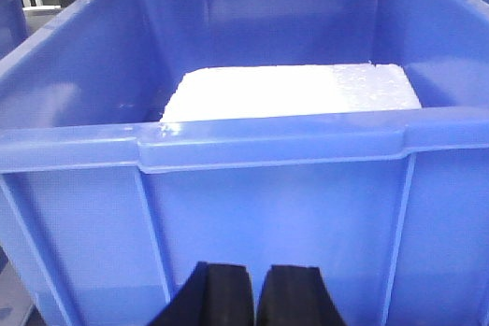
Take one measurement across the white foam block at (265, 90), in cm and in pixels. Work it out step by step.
True size: about 25.2 cm
Edge pixels: (171, 96), (410, 83)
Size in the image = sqrt((410 - 171)^2 + (96 - 83)^2) = 239 px
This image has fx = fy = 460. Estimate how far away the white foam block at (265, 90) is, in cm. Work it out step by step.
Depth = focal length * true size / size in the image = 460 * 25.2 / 239 = 48.5 cm
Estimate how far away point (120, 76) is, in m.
0.500
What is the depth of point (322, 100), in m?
0.454
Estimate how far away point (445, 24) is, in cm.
40.6
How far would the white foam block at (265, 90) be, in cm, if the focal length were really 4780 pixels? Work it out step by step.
Depth = focal length * true size / size in the image = 4780 * 25.2 / 239 = 504.0 cm
